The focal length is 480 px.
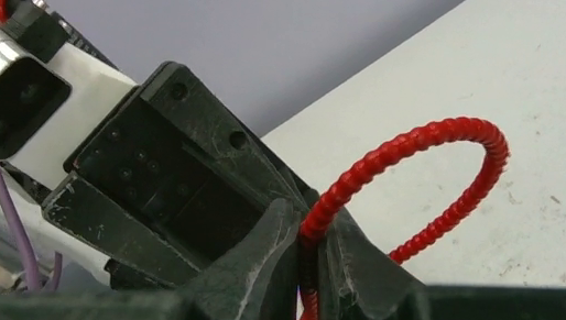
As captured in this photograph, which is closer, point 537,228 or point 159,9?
point 537,228

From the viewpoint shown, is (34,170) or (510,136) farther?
(510,136)

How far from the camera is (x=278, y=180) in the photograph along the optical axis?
204 mm

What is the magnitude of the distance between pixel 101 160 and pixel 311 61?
0.617 m

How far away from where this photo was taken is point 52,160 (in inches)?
8.35

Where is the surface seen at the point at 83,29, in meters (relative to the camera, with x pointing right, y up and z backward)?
(-0.264, 0.174, -0.650)

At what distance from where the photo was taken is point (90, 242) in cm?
19.8

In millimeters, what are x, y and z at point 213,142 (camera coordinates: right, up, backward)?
(-29, 8, -207)

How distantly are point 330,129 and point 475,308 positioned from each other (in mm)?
692

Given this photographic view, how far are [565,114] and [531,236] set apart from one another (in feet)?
0.563

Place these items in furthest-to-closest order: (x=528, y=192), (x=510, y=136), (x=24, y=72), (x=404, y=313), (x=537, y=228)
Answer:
1. (x=510, y=136)
2. (x=528, y=192)
3. (x=537, y=228)
4. (x=24, y=72)
5. (x=404, y=313)

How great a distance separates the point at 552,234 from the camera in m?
0.450

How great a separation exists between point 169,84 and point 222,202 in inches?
2.45

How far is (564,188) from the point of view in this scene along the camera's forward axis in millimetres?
476

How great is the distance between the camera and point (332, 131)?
71.4cm

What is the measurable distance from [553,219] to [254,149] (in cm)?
38.4

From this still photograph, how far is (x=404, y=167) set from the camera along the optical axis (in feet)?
1.965

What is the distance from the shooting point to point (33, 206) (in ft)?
1.533

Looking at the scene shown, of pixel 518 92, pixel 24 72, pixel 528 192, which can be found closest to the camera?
pixel 24 72

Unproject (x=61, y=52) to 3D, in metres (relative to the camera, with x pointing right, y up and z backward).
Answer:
(-0.090, 0.044, -0.199)

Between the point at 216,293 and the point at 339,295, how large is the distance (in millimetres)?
20

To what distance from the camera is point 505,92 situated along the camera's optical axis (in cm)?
60.1

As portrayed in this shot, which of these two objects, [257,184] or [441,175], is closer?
[257,184]
